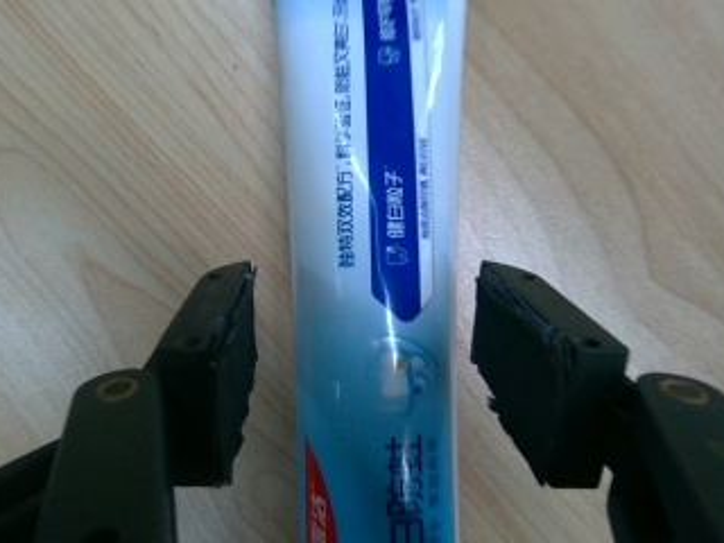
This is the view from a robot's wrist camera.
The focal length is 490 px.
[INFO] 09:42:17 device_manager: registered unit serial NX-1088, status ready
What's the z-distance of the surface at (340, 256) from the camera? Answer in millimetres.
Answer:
roughly 114 millimetres
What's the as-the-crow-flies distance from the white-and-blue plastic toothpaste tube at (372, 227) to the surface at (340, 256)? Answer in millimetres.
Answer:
roughly 10 millimetres
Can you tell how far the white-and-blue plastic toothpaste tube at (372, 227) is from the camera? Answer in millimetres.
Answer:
roughly 113 millimetres
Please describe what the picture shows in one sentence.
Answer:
A white-and-blue tube with Chinese lettering lies on a light wood-grain surface between the two black jaws of a gripper.
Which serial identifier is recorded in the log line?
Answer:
The recorded serial identifier is NX-1088.
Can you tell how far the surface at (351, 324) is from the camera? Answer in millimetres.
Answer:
roughly 113 millimetres
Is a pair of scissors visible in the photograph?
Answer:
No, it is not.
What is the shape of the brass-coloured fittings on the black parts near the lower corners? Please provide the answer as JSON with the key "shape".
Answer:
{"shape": "round"}
